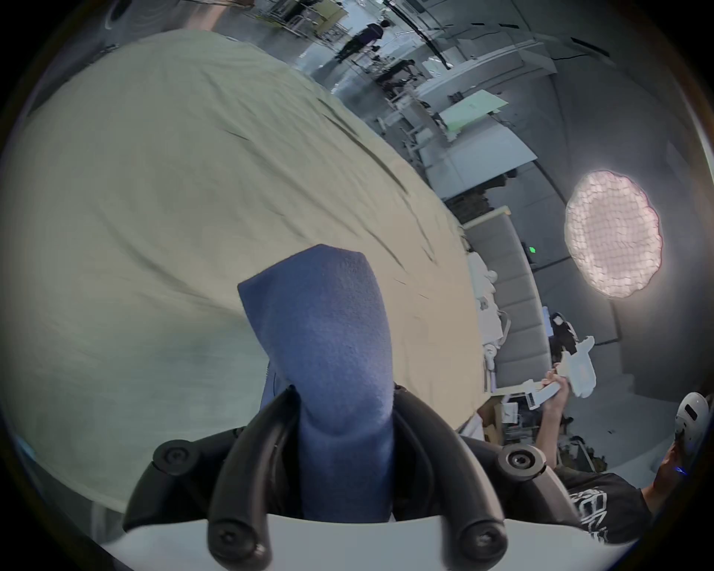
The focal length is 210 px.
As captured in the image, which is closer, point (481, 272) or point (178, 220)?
point (178, 220)

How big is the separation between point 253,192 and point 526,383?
1.41 metres

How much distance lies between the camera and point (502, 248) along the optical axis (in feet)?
3.81

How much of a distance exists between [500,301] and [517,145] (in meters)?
2.82

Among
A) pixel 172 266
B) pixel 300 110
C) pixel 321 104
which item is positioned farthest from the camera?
pixel 321 104

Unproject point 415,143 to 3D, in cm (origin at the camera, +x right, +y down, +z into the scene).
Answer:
(125.4, -304.5, 372.4)

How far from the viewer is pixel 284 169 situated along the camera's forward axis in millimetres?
323

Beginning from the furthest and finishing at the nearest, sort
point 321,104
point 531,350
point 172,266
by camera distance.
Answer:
1. point 531,350
2. point 321,104
3. point 172,266

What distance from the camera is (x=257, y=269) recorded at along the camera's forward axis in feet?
0.80

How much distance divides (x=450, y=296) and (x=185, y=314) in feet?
2.49

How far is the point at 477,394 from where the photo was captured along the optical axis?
69.4 centimetres

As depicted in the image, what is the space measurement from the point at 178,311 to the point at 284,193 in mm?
238

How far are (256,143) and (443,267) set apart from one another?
70.8cm

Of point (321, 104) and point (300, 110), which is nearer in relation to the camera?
point (300, 110)

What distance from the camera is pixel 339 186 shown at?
425mm

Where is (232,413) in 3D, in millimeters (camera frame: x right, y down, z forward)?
(-128, 131, 167)

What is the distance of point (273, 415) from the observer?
6.8 centimetres

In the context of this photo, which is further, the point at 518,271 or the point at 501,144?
the point at 501,144

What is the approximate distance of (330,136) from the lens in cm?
47.8

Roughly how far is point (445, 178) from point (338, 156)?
3234 mm

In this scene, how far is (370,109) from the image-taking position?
2.75 meters

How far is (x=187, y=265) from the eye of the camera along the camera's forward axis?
180 millimetres

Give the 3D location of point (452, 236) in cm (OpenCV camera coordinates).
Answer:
(51.6, -27.1, 105.0)
